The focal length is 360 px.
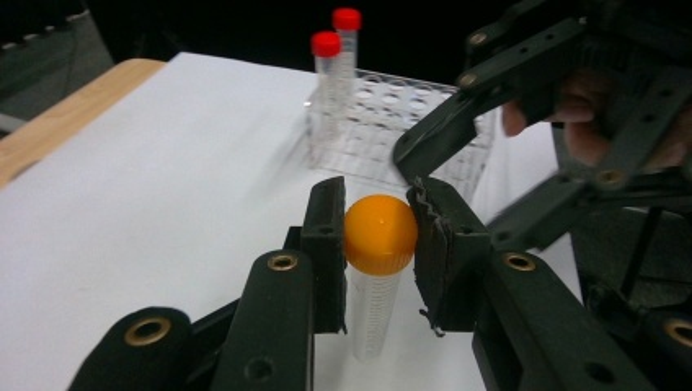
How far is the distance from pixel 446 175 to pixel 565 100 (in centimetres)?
13.8

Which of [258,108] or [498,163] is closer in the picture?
[498,163]

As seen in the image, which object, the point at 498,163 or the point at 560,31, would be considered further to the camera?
the point at 498,163

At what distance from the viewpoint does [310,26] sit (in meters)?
1.003

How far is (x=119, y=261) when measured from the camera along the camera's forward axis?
10.77 inches

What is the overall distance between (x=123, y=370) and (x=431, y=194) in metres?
0.069

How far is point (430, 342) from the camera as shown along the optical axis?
236 mm

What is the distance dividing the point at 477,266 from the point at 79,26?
264.4 cm

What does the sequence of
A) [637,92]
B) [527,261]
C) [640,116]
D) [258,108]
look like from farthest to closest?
[258,108], [637,92], [640,116], [527,261]

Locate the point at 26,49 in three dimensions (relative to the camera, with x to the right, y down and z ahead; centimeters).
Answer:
(-162.2, -74.7, 179.1)

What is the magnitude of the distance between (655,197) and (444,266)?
86 millimetres

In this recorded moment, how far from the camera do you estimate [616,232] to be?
43.61 inches

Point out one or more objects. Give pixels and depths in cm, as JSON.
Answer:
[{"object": "orange-capped tube", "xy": [376, 261], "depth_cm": 8.3}]

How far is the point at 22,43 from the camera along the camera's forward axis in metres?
1.820

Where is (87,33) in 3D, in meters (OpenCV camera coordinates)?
(-1.428, -0.901, 1.939)

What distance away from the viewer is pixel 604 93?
0.159m

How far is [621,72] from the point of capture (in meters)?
0.138

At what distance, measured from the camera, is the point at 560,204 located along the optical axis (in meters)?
0.113
